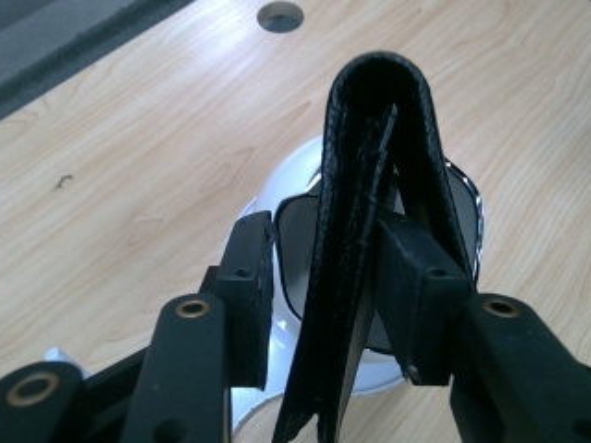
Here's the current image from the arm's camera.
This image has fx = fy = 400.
Could you work out the distance between pixel (143, 117) and pixel (39, 21) in mm? Number only.
Answer:
1232
how far apart pixel (10, 309) and pixel (313, 176)
Measure in mm. Number only.
Answer:
250
Compare pixel (143, 117) with pixel (39, 21): which one is closer to the camera?
Answer:
pixel (143, 117)
